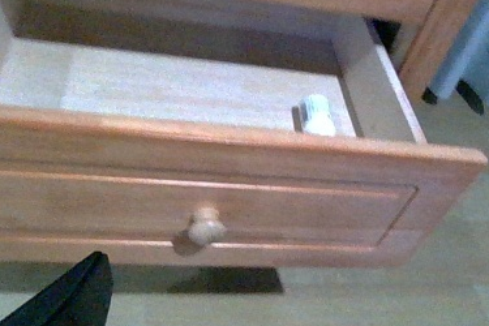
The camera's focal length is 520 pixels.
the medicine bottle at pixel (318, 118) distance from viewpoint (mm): 447
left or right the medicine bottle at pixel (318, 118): right
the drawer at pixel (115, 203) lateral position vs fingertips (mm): 99 left
